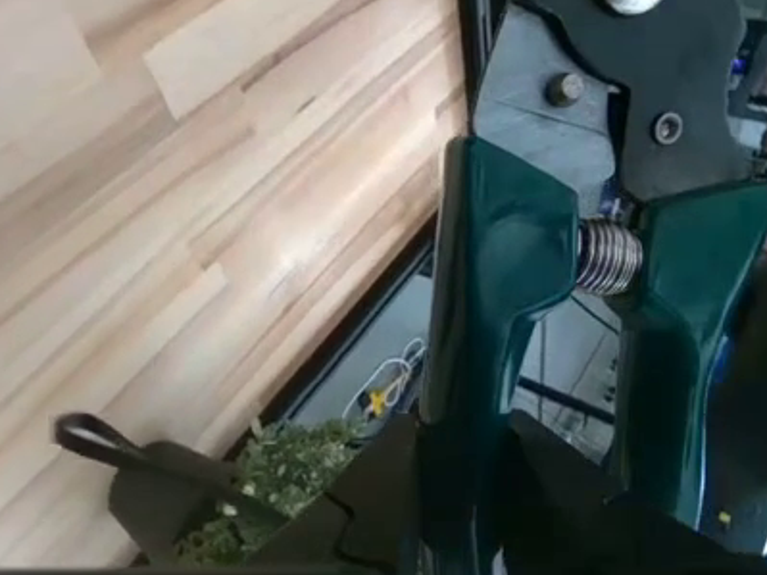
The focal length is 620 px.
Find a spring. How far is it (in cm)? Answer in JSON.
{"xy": [612, 250], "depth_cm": 9.6}
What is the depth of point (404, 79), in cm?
52.1
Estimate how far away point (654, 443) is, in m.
0.103
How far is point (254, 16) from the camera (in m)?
0.374
